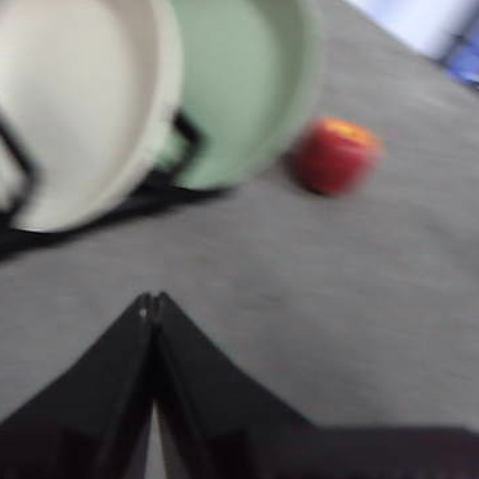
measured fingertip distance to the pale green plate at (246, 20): 42.3 centimetres
